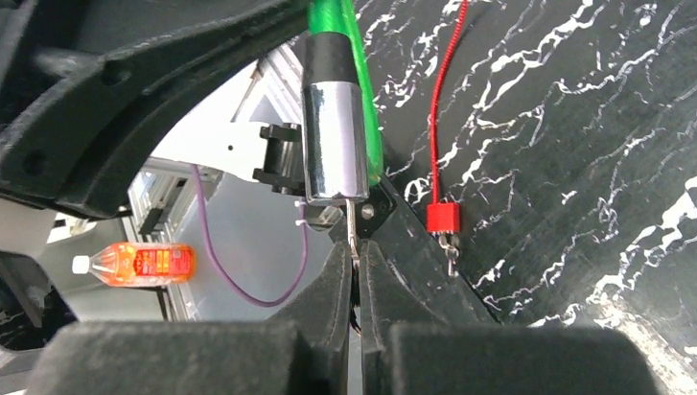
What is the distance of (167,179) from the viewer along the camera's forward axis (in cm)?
95.4

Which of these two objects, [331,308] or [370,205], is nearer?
[331,308]

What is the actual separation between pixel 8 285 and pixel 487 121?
1.358 feet

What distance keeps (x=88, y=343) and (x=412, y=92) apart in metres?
0.512

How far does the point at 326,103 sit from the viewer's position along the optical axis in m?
0.137

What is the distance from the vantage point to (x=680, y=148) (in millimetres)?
320

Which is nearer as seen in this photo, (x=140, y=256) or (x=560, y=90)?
(x=560, y=90)

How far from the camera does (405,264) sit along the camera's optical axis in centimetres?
49.7

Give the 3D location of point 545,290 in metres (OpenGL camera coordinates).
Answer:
(0.184, -0.086, -0.381)

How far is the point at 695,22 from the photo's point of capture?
1.056 ft

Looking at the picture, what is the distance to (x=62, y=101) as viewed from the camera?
0.114 meters

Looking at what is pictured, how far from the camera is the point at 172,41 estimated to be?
12.6 centimetres

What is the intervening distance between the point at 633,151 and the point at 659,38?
0.097 m

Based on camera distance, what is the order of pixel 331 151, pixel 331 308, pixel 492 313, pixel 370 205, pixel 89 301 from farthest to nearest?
pixel 89 301, pixel 370 205, pixel 492 313, pixel 331 151, pixel 331 308

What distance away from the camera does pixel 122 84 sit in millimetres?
126

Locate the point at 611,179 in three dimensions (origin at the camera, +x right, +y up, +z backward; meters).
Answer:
(0.229, 0.015, -0.352)

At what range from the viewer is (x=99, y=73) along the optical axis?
4.65 inches

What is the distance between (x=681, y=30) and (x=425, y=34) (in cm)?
26.3

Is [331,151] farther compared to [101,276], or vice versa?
[101,276]

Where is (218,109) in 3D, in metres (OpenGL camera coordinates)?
(-0.246, 0.166, -0.793)

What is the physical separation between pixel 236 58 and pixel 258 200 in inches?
23.28

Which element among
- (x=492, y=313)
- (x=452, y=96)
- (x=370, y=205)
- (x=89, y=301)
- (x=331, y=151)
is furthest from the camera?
(x=89, y=301)

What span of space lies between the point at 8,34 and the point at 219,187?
73.3cm
